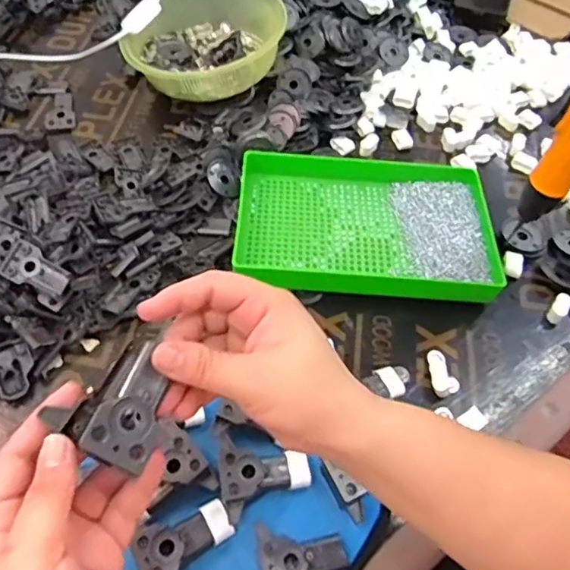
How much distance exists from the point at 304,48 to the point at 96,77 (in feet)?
0.876

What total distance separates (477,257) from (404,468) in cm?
28.2

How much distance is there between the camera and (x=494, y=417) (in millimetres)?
501

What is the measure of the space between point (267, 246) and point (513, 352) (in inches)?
9.42

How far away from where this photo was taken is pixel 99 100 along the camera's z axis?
0.687 meters

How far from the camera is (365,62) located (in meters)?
0.717

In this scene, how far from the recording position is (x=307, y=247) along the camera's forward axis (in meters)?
0.567

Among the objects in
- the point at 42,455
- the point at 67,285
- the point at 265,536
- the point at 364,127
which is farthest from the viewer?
the point at 364,127

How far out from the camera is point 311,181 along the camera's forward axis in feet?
2.011

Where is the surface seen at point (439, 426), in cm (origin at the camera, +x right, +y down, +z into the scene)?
(8.7, 7.7, 34.8)

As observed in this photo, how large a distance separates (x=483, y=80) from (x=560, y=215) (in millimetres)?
221

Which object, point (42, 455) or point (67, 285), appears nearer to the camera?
point (42, 455)

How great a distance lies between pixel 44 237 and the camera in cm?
52.0

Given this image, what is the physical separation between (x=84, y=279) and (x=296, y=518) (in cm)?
25.3

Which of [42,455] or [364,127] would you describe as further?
[364,127]

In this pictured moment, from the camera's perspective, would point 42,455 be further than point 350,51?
No

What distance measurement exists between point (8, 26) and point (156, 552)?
0.678m

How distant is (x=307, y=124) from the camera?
0.655m

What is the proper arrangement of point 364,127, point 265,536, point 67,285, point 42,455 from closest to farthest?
point 42,455 → point 265,536 → point 67,285 → point 364,127

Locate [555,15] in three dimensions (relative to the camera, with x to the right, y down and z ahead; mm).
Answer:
(393, -391, 805)

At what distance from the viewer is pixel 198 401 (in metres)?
0.327

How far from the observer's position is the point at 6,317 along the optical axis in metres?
0.496

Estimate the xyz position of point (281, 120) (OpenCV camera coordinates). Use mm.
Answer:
(-3, -185, 636)
